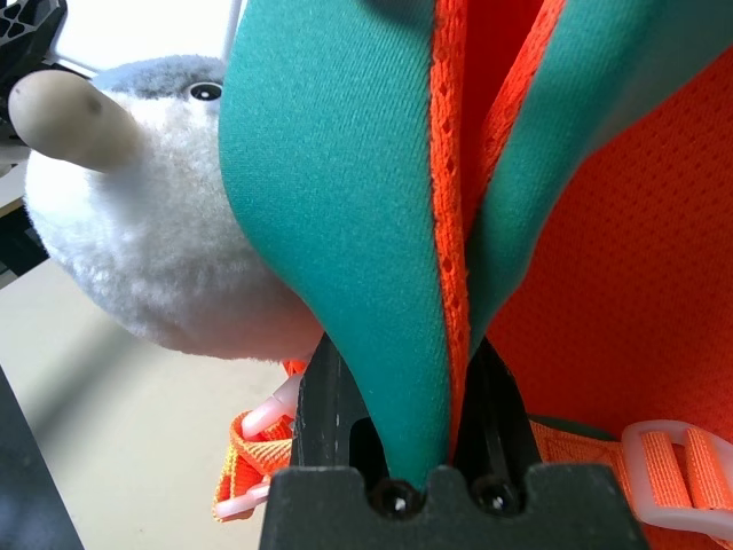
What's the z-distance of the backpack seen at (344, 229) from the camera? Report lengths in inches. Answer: It's about 2.7 in away.
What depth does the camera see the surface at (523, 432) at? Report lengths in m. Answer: Estimated at 0.078 m.
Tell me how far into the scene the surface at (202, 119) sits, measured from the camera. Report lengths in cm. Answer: About 9.7 cm from the camera.
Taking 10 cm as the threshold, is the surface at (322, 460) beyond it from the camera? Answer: no
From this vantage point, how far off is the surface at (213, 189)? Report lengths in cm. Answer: It's roughly 9.4 cm from the lens.
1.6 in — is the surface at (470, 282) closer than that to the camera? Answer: no
